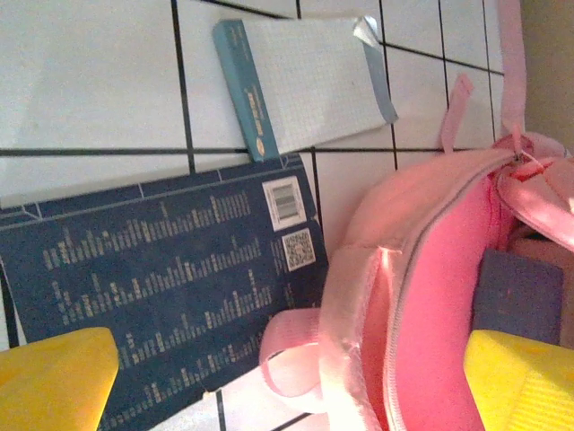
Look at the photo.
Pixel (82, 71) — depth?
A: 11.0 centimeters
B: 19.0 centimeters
B

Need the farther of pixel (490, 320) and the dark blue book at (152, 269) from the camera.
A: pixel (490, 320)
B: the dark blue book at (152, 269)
A

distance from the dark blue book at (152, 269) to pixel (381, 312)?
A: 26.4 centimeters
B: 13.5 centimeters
B

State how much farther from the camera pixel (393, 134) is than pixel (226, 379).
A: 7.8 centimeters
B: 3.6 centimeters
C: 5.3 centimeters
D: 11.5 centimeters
D

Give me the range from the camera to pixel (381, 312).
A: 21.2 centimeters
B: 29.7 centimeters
A

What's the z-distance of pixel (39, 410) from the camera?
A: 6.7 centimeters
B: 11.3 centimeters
A

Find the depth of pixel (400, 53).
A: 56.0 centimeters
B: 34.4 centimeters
B

